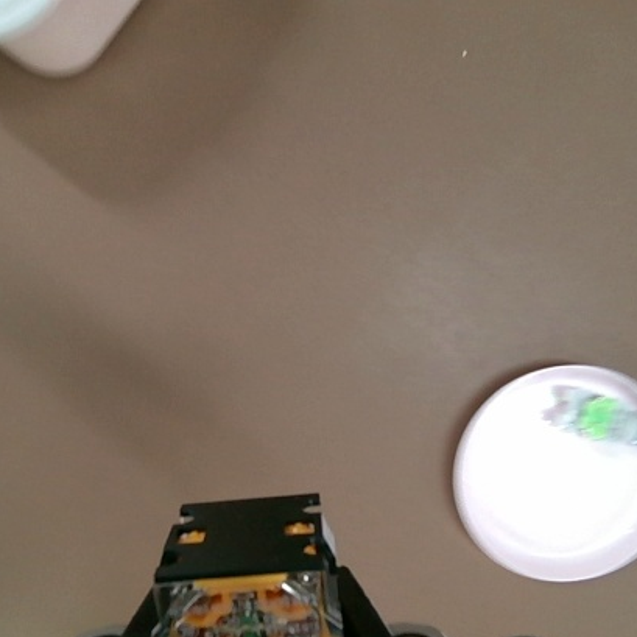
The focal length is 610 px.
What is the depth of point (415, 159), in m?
0.487
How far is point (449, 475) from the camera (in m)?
0.514
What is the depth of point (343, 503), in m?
0.517
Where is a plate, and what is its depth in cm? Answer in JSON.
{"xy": [544, 513], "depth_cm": 51.4}
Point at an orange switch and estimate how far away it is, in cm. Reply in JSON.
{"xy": [248, 611], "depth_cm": 11.4}
